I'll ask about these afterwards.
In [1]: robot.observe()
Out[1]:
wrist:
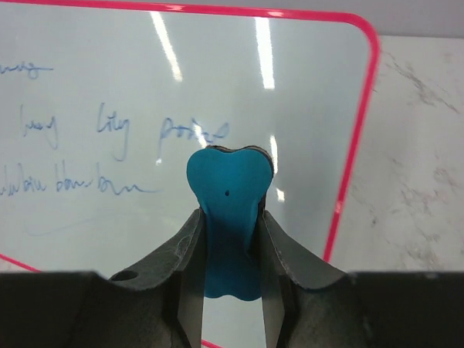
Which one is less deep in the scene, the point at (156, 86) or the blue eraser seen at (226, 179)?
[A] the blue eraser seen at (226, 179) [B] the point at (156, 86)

[A]

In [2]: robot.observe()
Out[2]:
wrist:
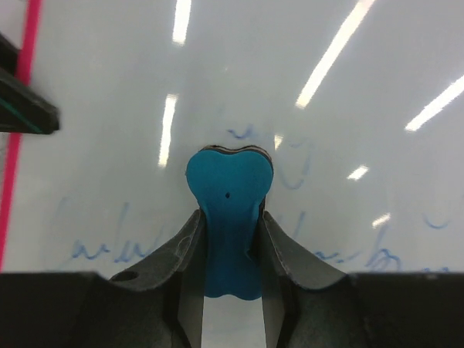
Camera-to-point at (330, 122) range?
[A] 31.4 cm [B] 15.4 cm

[B]

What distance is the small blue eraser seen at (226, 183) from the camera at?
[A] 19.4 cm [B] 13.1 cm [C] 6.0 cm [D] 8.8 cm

[B]

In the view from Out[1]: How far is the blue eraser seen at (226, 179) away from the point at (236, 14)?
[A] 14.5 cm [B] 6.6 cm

[A]

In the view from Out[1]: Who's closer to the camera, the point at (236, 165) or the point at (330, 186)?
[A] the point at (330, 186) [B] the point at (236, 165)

[B]

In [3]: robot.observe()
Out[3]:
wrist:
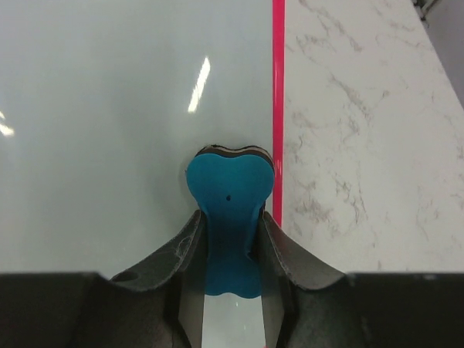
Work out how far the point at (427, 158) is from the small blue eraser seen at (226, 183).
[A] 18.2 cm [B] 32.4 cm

[B]

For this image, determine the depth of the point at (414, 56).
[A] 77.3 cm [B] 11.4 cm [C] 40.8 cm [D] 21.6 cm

[C]

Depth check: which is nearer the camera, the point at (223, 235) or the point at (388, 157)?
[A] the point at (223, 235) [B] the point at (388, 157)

[A]

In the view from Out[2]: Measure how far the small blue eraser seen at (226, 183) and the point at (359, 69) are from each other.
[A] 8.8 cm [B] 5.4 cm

[A]

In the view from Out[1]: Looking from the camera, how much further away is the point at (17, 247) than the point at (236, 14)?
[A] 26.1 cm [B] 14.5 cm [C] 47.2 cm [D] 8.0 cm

[B]

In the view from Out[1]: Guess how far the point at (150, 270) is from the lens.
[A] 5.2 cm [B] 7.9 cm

[B]

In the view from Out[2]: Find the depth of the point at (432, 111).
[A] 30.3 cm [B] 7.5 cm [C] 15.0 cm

[C]

